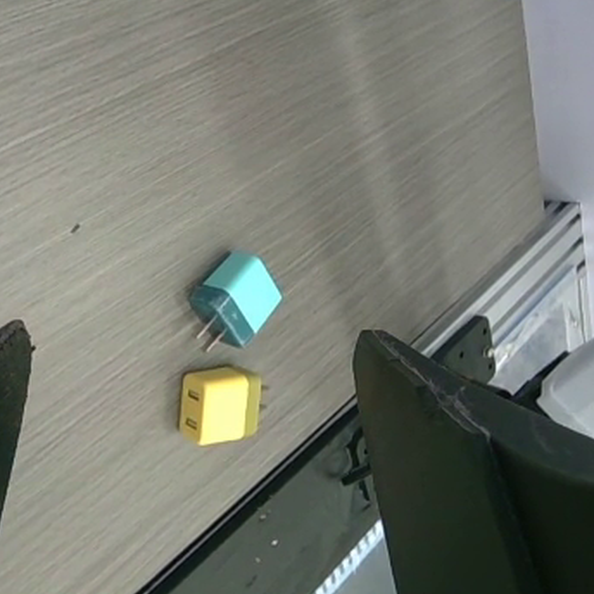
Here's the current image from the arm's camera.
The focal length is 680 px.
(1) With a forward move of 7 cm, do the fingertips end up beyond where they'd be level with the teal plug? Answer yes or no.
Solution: No
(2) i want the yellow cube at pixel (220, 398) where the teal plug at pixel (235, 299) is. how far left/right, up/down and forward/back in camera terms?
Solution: Right by 0.9 cm, up by 5.9 cm and back by 0.5 cm
